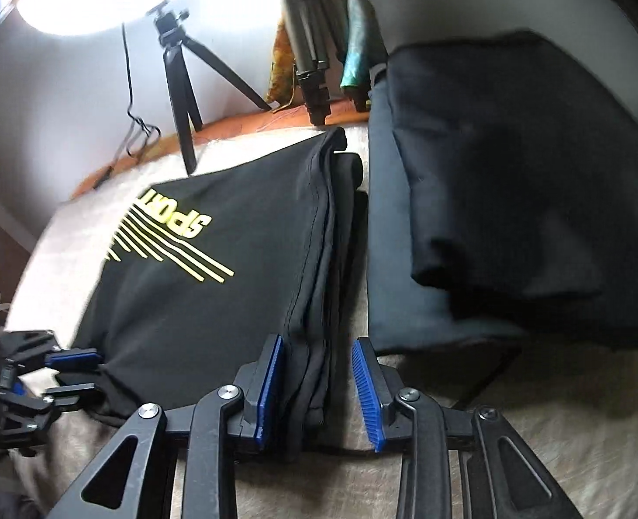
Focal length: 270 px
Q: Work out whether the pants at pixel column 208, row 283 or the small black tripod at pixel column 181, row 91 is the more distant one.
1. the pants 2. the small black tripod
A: 2
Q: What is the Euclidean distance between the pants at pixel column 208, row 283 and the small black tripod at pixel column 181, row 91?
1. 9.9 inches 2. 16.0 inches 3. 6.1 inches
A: 1
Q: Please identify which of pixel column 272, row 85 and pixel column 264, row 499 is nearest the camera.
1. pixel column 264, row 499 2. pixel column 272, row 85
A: 1
